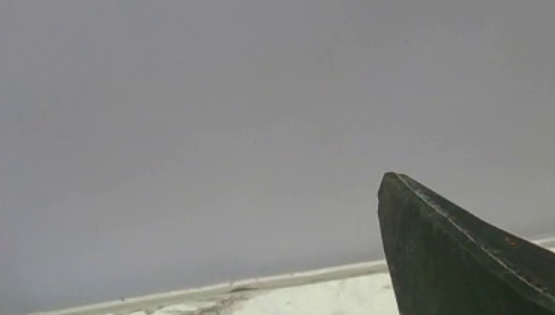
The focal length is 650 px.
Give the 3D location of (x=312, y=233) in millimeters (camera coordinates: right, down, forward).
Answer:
(40, 90, 799)

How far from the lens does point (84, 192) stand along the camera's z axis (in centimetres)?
72.5

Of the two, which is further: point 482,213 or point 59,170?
point 482,213

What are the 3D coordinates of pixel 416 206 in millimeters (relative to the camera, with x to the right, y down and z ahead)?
(26, 9, 128)

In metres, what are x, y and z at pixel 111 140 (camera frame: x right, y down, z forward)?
(-0.177, -0.018, 0.679)

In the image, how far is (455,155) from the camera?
731 mm

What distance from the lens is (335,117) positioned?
68.3cm

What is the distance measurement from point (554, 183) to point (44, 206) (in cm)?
58.4

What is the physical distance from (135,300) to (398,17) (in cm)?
48.6

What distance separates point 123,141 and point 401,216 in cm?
57.5

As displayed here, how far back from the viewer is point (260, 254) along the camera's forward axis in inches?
32.16

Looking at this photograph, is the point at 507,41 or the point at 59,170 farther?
the point at 59,170

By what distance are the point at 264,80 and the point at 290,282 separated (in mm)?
295

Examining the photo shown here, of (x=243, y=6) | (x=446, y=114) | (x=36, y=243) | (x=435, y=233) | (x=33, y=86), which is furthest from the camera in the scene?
(x=36, y=243)

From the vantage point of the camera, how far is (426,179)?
75.2cm

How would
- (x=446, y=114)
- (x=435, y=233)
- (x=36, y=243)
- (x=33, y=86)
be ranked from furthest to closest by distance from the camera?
1. (x=36, y=243)
2. (x=446, y=114)
3. (x=33, y=86)
4. (x=435, y=233)

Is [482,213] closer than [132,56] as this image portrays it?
No

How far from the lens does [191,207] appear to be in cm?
75.5

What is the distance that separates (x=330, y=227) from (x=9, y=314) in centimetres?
44.4

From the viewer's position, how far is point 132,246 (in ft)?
2.590

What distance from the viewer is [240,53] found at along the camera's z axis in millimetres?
619

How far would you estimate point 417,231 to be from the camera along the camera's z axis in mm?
127

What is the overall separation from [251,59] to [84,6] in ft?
0.540
